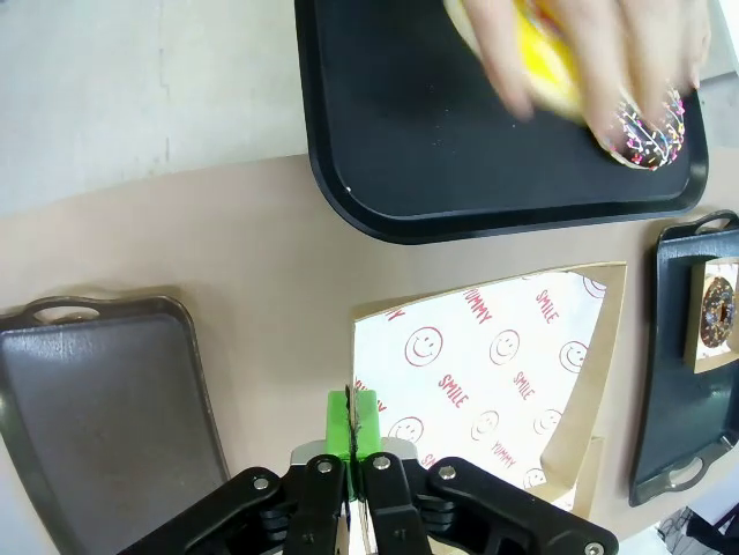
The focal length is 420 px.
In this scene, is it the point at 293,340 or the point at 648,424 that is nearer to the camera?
the point at 293,340

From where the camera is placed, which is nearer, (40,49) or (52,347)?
(52,347)

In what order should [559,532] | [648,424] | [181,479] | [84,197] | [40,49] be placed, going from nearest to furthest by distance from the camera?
1. [559,532]
2. [84,197]
3. [181,479]
4. [648,424]
5. [40,49]

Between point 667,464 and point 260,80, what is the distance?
123.5cm

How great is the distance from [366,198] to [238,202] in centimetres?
15.7

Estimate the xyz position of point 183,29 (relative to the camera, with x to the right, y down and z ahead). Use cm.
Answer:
(-51.1, -73.2, 96.5)

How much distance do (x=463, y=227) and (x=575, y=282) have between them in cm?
8.3

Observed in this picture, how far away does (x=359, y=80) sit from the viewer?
0.238 m

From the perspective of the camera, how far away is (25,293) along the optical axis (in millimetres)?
336

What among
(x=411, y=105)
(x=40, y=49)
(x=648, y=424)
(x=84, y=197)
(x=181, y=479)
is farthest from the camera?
(x=40, y=49)

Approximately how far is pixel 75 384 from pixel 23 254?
14.5 cm

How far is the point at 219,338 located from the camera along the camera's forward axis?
0.371 metres

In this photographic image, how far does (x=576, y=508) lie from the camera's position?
447 mm

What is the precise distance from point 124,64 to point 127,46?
57 mm

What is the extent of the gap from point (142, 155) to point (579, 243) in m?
1.084

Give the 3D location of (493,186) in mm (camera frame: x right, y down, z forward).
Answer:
(85, -64, 258)

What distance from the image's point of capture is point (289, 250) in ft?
1.209

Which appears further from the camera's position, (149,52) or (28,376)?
(149,52)

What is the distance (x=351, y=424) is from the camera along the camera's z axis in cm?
12.3

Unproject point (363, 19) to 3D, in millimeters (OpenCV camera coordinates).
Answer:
(1, -172, 233)

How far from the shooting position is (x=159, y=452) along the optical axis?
370 mm

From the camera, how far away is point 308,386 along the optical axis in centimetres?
38.8

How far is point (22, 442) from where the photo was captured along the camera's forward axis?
0.348 m
